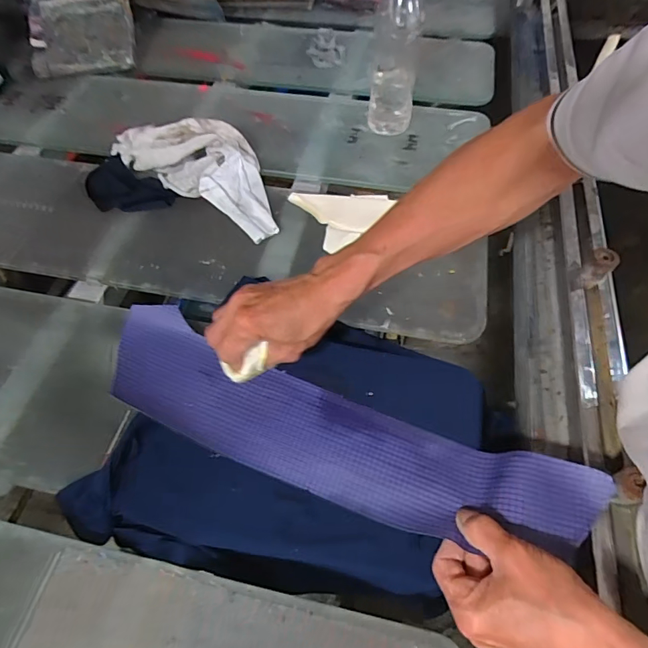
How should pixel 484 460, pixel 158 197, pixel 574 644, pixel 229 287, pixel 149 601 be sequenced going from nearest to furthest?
pixel 574 644 < pixel 149 601 < pixel 484 460 < pixel 229 287 < pixel 158 197

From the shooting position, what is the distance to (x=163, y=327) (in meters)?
0.438

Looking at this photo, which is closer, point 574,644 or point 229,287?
point 574,644

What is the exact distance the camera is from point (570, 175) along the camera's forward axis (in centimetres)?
33.3

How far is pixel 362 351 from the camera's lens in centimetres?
43.8

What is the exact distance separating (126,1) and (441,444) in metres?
0.881

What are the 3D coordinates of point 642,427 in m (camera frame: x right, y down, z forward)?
(0.229, 0.074, 0.313)

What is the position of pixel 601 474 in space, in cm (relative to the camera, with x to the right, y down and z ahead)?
(21.1, 11.4, 33.1)

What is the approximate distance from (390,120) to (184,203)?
30.6 centimetres

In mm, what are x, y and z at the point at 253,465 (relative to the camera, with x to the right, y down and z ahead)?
(-62, 123, 380)

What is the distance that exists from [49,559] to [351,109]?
0.662 meters

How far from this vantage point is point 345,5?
82.7 centimetres

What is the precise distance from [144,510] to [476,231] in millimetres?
353

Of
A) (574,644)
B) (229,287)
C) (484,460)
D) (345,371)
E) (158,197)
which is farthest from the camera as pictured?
(158,197)

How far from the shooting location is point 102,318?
1.548 feet

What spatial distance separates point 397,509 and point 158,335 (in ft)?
0.904

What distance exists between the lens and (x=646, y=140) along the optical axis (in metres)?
0.243

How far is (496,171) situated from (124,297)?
40.6cm

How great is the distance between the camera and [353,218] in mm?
527

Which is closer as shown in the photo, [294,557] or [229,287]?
[294,557]

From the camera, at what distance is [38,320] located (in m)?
0.473

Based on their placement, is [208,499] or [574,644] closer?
[574,644]

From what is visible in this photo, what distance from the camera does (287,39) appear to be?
2.625 ft
